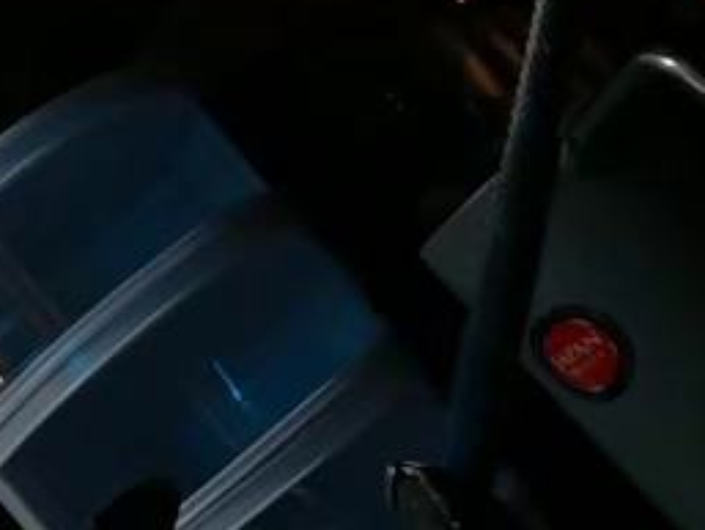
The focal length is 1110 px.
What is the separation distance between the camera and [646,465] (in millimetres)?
513

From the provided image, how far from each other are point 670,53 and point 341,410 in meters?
0.241

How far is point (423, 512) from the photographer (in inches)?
4.05

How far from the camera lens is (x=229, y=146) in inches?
25.83

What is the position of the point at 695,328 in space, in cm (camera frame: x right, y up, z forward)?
(13.9, -2.7, 47.7)

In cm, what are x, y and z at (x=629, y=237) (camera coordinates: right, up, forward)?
(11.2, 1.1, 47.8)

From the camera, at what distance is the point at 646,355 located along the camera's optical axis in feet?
1.585

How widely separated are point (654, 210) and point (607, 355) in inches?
2.51

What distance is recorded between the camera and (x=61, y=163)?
565 mm

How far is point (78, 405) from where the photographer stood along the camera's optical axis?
567 millimetres

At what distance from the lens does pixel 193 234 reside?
23.00 inches

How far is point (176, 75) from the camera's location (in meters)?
0.629

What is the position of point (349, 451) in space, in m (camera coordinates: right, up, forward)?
(-0.003, -0.092, 0.547)

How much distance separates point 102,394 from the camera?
1.869 ft
